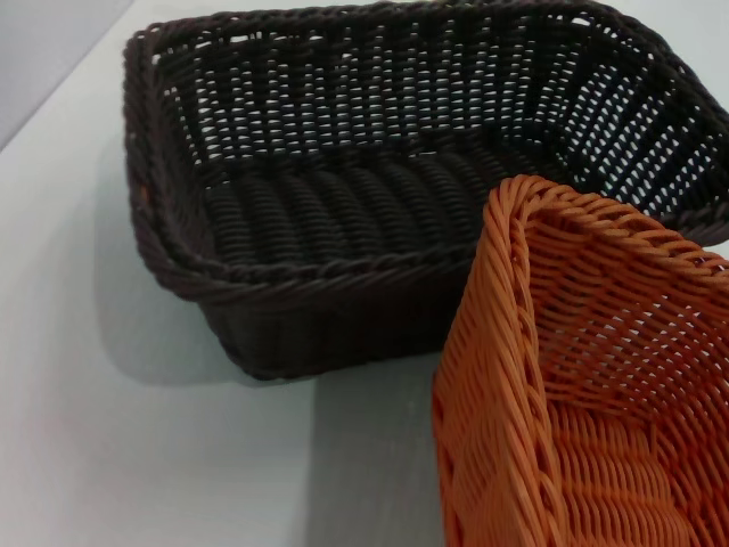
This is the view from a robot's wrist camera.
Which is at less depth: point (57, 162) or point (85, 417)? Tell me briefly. Point (85, 417) is closest.
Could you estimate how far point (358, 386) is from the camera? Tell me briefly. Point (358, 386) sits about 43.7 centimeters away.
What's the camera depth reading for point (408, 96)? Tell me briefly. 55.0 centimeters from the camera.
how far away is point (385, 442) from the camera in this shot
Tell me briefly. Estimated at 41.5 centimeters.
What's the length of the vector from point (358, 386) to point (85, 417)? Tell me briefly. It comes to 16.3 centimeters.
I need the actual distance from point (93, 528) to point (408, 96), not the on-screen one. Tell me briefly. They're about 37.5 centimeters apart.
